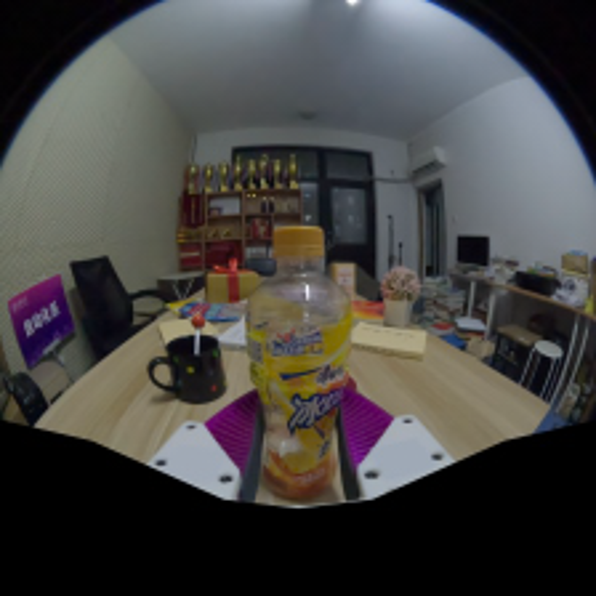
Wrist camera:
Prompt: I'd like to know which is nearer the camera: point [248, 379] or point [352, 158]. Reply in plain English.
Response: point [248, 379]

Prompt: whats closer to the camera point [222, 477] or point [453, 270]
Reply in plain English.
Response: Looks like point [222, 477].

Prompt: How far does the camera sit from point [387, 286]? (Unit: meters) Reply in plain English.
Response: It's roughly 0.63 m from the lens.

Prompt: How far is point [147, 272] from me, looking through this camera? (Unit: meters) Reply in plain English.
Response: It's about 2.23 m away.

Prompt: distance from camera to point [179, 187]? (Unit: meters) Reply in plain English.
Response: 2.82 m.

Prompt: Roughly how far is point [352, 158] from point [248, 379] in the actual scene? (Unit: meters) Reply in plain English.
Response: I get 4.05 m.

